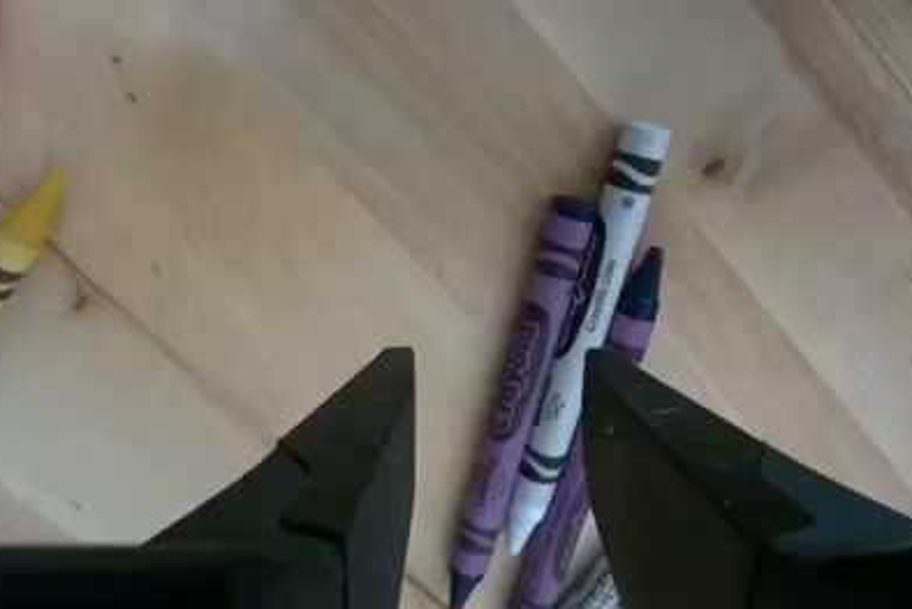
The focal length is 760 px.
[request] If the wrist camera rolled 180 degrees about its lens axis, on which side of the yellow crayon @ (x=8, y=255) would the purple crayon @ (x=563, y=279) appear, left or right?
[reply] left
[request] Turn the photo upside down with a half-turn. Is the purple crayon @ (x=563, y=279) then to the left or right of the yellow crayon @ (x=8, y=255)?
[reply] left
